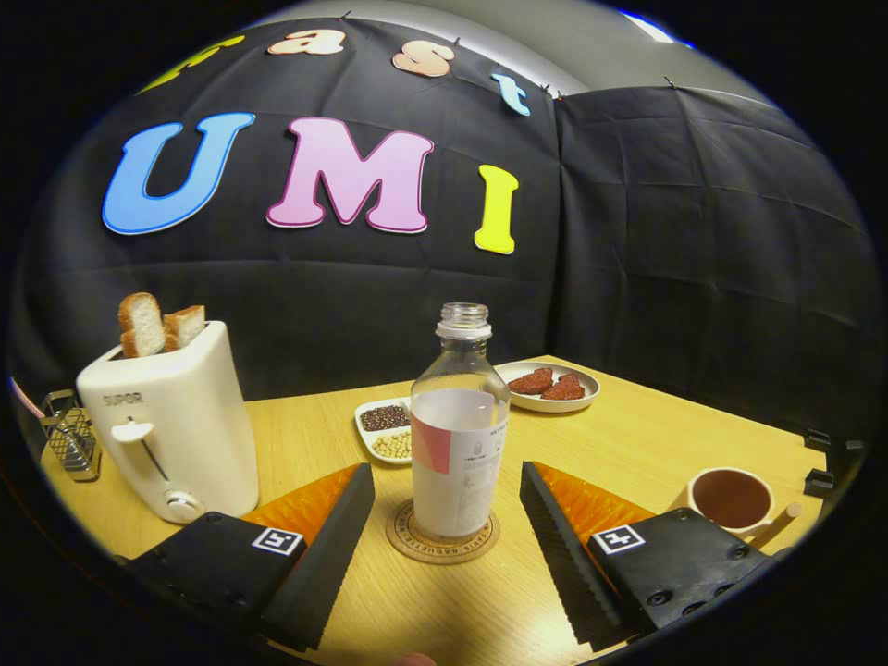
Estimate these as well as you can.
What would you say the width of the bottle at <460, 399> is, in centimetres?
approximately 5.3 centimetres
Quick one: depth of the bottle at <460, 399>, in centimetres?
approximately 15.4 centimetres
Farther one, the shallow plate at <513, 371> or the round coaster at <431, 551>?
the shallow plate
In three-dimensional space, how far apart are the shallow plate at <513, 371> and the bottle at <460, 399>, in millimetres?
approximately 474 millimetres
